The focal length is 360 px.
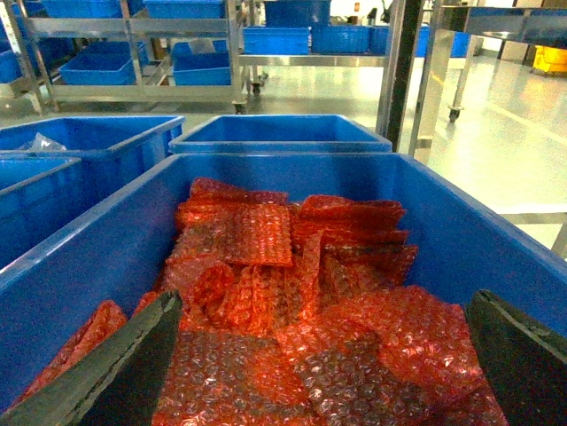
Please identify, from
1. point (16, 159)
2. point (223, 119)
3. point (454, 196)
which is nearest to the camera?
point (454, 196)

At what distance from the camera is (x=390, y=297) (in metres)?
0.295

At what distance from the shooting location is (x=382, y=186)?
54.3 cm

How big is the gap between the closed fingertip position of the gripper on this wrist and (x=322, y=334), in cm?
18.0

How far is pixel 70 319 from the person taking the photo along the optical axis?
0.825 feet

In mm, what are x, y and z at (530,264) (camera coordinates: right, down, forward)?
(161, 29, 235)

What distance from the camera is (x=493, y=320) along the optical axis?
0.295 ft

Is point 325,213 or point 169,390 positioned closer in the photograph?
point 169,390

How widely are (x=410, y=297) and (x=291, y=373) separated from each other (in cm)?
11.7

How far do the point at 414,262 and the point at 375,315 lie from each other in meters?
0.185

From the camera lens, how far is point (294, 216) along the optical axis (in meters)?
0.462

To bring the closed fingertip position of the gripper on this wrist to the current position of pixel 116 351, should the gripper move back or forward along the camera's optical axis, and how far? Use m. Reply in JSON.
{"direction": "back", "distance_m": 0.028}

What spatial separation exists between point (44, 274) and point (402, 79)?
2.432 ft

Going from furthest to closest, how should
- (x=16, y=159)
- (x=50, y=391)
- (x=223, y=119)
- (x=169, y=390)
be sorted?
(x=223, y=119) → (x=16, y=159) → (x=169, y=390) → (x=50, y=391)

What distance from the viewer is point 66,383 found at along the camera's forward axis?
0.065 m

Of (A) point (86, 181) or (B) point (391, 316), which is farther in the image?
(A) point (86, 181)

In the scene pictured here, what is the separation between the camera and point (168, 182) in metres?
0.456

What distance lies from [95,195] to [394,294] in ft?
1.577

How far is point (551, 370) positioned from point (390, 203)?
15.89 inches

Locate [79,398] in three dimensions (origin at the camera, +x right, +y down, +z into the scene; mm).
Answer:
(-37, 31, 62)

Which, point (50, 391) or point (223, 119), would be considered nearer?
point (50, 391)

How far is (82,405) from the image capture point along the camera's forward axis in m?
0.061

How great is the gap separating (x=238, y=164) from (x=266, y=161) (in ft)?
0.134

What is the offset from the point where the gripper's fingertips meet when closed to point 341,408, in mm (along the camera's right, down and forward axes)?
(22, 89, 111)

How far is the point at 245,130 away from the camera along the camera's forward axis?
0.969m

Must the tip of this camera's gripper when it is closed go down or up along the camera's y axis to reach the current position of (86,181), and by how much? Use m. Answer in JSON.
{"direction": "up", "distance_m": 0.082}

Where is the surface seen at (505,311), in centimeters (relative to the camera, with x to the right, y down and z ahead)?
(5.5, 2.3, 9.0)
